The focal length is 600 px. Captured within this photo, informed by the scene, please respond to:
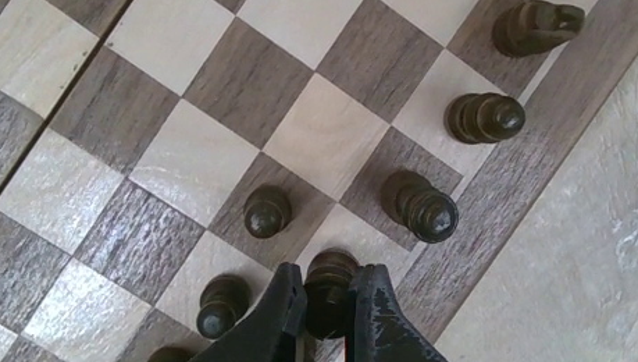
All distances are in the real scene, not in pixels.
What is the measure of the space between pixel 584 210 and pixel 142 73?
16.6 centimetres

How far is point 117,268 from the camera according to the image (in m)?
0.196

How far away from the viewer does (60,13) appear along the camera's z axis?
0.189 meters

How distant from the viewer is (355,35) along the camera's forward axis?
0.190m

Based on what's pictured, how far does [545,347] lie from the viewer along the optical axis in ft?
0.746

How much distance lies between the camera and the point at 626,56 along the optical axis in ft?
0.632

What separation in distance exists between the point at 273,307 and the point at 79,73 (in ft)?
0.381

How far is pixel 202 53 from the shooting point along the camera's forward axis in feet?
0.625

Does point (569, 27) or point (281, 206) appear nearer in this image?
point (569, 27)

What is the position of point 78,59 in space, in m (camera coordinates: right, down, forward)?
(-0.073, -0.037, 0.190)

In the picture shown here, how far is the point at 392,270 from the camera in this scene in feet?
0.650

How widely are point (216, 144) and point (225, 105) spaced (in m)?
0.013

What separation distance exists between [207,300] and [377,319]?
10.1 centimetres

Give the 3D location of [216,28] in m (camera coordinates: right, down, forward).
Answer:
(-0.032, -0.047, 0.190)

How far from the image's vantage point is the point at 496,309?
22.6 cm

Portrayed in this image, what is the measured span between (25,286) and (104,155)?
0.049 metres

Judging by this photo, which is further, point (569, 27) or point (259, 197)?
point (259, 197)

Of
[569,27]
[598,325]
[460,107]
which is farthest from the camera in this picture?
[598,325]

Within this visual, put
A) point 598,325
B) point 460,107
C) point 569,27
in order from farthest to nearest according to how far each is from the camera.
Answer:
point 598,325 → point 460,107 → point 569,27

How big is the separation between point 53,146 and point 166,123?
0.115ft

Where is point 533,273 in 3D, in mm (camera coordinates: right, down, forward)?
(83, 36, 225)

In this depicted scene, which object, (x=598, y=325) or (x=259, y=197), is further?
(x=598, y=325)

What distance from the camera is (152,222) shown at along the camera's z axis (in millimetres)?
195
